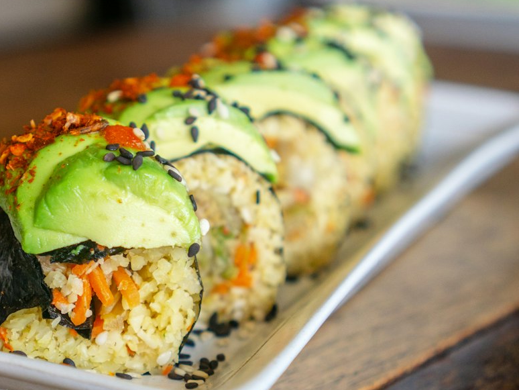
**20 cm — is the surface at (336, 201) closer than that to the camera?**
no

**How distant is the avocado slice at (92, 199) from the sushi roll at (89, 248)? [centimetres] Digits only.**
1.1

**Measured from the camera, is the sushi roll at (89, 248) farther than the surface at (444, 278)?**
no

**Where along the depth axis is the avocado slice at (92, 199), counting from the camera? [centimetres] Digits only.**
27.4

